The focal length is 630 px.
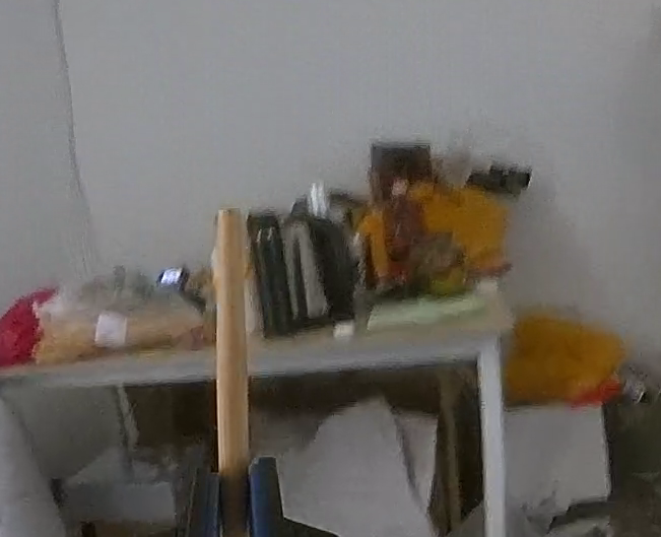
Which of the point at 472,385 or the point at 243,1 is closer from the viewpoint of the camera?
the point at 472,385

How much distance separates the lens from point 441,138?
2.199m

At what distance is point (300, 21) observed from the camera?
7.605ft

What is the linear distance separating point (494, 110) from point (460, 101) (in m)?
0.128

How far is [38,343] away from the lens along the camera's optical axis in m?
1.171

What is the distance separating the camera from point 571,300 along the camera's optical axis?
2115 mm

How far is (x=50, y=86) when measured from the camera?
2488mm

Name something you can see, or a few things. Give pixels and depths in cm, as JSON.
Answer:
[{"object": "single chopstick", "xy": [234, 363], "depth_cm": 14.7}]

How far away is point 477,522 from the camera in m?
1.485

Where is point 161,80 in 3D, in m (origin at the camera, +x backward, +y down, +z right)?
(-2.487, -0.803, -0.683)

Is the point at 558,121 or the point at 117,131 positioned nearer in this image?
the point at 558,121

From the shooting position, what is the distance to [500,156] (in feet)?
7.057

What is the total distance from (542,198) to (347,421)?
1.104 meters

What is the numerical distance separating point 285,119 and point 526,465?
1498 mm

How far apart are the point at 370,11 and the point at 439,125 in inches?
20.15

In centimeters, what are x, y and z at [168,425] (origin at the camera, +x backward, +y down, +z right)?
(-183.7, 48.4, -49.6)

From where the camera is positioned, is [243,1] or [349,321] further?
[243,1]

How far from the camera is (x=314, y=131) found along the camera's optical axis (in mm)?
2319
